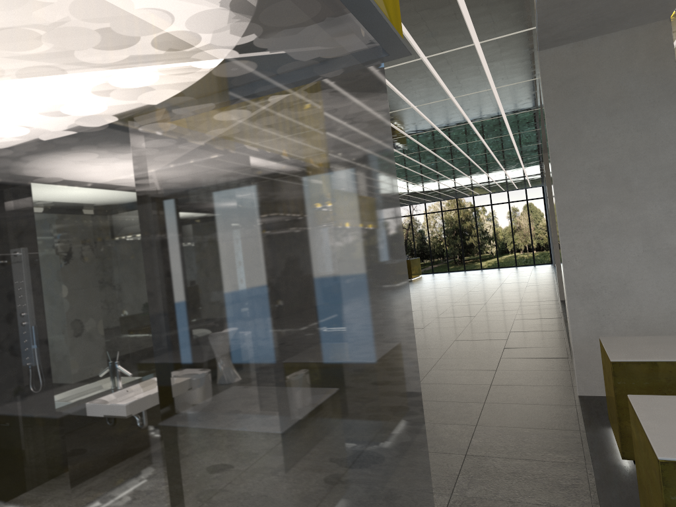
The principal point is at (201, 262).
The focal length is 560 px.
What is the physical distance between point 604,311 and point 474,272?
36076 mm

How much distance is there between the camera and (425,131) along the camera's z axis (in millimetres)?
16724

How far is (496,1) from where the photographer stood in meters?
8.02

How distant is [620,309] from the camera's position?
838 centimetres

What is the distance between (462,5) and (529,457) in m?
6.20

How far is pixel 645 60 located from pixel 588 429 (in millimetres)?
5301

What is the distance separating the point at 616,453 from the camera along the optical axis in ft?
20.8

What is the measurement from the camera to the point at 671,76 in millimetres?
7930

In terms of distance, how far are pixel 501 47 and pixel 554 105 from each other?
1921 millimetres

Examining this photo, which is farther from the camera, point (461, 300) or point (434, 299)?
point (434, 299)

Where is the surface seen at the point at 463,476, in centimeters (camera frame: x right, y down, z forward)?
(287, 235, 617)

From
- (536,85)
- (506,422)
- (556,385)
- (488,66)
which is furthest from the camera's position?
(536,85)

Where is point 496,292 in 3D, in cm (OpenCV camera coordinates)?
(1341, 140, 2562)

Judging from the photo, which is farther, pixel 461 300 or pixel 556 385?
pixel 461 300

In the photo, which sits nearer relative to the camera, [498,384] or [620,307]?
[620,307]

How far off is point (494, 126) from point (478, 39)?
8808 mm

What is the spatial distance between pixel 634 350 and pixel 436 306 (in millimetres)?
17074

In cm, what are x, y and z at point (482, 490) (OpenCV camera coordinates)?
(289, 235, 580)

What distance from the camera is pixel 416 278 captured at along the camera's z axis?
4286 centimetres

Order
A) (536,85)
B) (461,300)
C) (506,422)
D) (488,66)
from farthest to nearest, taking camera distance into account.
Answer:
(461,300) > (536,85) > (488,66) > (506,422)

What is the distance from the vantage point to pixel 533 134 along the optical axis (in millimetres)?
19313

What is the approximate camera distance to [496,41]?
9654mm

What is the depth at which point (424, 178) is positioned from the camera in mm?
28994
